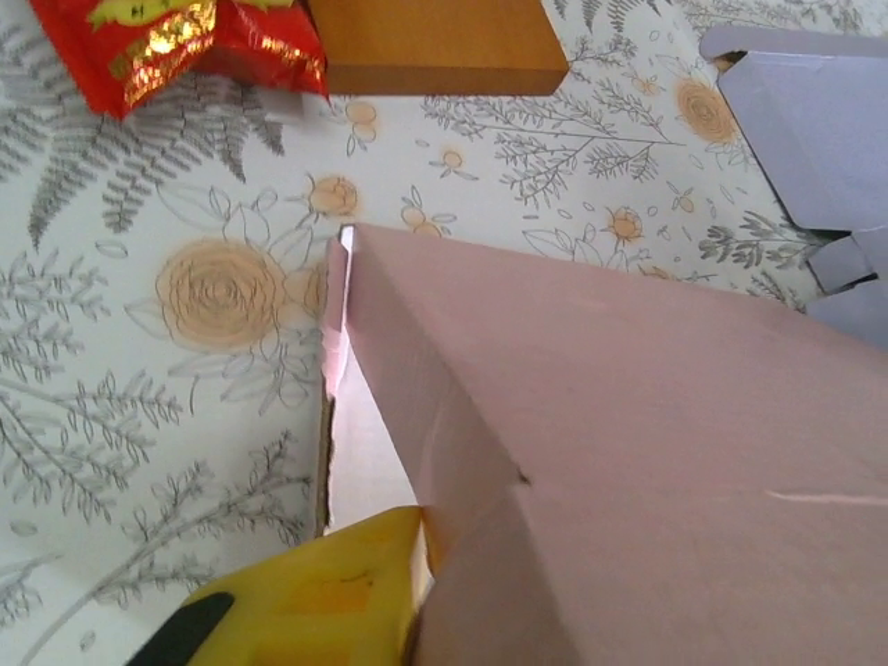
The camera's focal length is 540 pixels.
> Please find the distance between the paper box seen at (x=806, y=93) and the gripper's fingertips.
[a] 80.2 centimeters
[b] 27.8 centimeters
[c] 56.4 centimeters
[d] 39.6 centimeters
d
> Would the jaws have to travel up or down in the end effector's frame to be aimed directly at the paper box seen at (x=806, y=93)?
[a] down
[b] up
b
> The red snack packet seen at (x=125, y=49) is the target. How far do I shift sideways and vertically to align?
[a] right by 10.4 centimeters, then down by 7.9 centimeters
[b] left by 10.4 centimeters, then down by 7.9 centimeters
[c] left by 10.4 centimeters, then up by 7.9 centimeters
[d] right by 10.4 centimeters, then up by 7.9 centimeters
c
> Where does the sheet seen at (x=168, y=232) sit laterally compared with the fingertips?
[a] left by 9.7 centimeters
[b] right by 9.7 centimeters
a
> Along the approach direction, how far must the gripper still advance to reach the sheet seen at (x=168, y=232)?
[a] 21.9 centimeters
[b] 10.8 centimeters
b
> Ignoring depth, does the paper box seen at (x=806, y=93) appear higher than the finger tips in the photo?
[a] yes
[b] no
a
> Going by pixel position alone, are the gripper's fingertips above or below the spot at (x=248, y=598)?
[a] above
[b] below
a
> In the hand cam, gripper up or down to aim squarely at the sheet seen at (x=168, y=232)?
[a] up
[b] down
a
